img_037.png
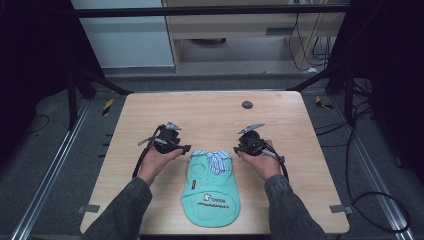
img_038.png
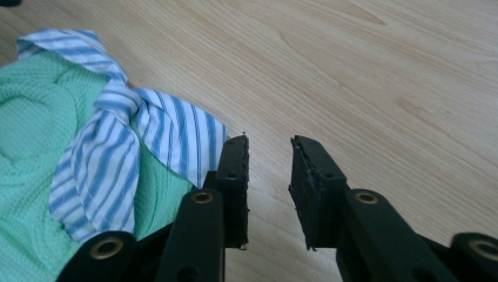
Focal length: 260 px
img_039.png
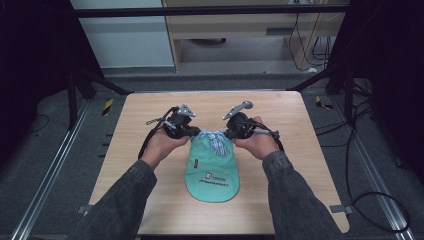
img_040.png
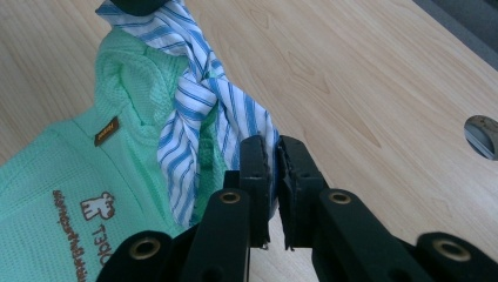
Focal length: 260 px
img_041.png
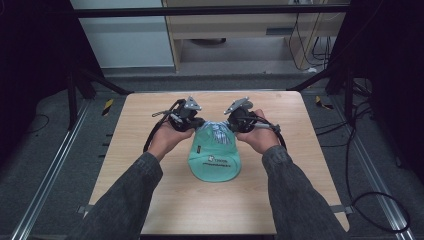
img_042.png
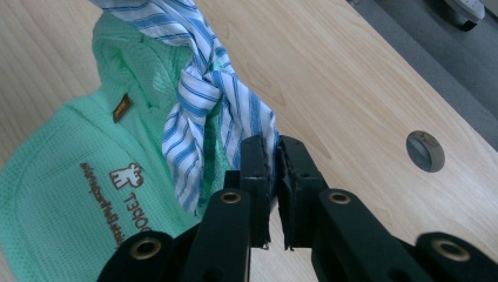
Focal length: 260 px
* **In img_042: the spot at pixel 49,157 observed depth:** 19.4 centimetres
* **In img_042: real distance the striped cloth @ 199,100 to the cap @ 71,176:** 15.8 centimetres
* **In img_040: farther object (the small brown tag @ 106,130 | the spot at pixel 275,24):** The spot at pixel 275,24
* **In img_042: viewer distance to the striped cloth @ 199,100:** 9.5 centimetres
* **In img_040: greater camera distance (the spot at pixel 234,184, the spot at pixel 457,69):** The spot at pixel 457,69
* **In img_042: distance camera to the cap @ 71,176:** 19.3 centimetres
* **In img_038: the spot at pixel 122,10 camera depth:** 19.7 centimetres
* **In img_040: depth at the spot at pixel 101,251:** 18.0 centimetres
